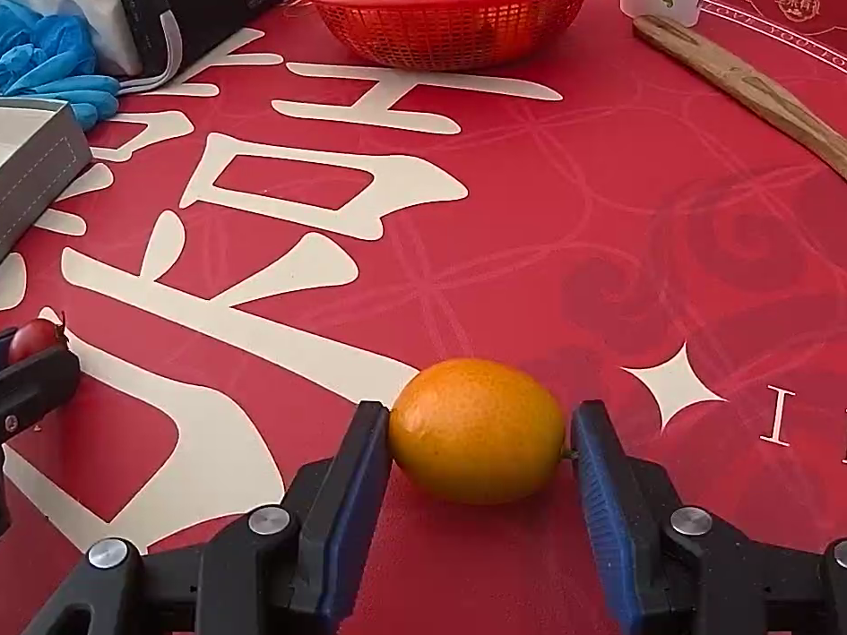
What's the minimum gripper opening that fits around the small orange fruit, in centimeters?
3.6 centimetres
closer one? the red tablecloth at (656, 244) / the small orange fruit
the small orange fruit
